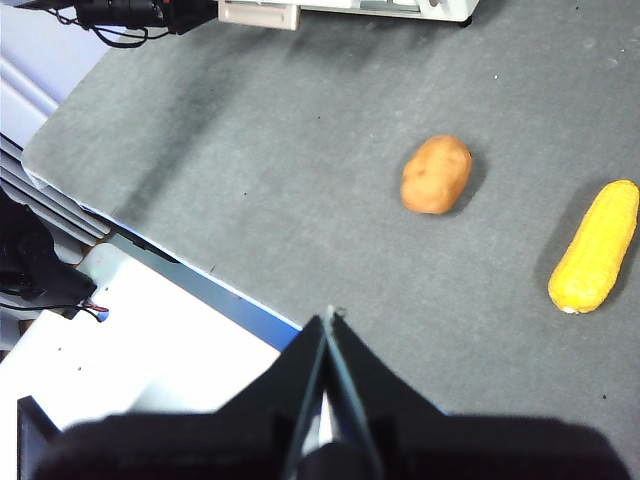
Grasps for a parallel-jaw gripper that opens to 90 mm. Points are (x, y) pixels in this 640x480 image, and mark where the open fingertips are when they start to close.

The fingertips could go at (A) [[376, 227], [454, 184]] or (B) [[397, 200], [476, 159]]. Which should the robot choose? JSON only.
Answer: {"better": "B", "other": "finger_hits_object"}

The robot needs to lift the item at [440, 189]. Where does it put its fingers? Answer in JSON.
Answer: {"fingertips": [[400, 171], [476, 190]]}

